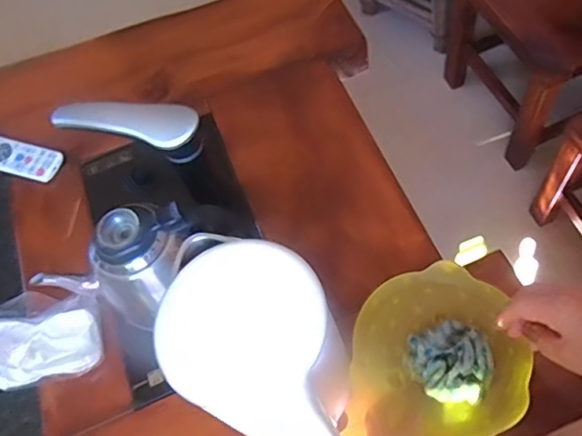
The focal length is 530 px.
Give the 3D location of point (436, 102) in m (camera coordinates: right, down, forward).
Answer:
(0.509, -0.404, 1.790)

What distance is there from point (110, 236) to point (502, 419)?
1.430ft

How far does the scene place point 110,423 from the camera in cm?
63.8

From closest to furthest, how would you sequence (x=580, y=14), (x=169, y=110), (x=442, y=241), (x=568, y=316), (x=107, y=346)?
(x=568, y=316), (x=169, y=110), (x=107, y=346), (x=580, y=14), (x=442, y=241)

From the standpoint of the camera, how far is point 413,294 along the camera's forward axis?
59.5 cm

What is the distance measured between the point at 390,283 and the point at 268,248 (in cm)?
21.8

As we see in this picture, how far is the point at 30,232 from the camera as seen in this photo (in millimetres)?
765

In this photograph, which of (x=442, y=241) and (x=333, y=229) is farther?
(x=442, y=241)

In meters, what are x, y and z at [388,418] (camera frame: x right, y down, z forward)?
(0.096, 0.195, 0.514)

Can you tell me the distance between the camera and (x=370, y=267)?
26.30 inches

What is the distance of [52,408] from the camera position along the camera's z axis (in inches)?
25.75

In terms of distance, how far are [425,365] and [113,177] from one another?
50.8cm

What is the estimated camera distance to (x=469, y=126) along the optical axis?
67.99 inches

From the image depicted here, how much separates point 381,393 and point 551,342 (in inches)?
7.44

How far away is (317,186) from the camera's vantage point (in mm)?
732

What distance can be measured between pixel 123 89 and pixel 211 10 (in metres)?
0.197

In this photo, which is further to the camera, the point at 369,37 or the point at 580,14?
the point at 369,37

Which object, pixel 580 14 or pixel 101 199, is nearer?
pixel 101 199

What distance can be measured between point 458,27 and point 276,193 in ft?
3.413

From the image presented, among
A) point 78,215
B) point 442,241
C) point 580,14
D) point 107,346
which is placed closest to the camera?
point 107,346

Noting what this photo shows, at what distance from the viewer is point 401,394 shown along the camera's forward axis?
55.1 centimetres

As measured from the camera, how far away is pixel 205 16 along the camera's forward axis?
889 millimetres

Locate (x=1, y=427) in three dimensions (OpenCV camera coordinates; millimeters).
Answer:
(-329, 240, 656)
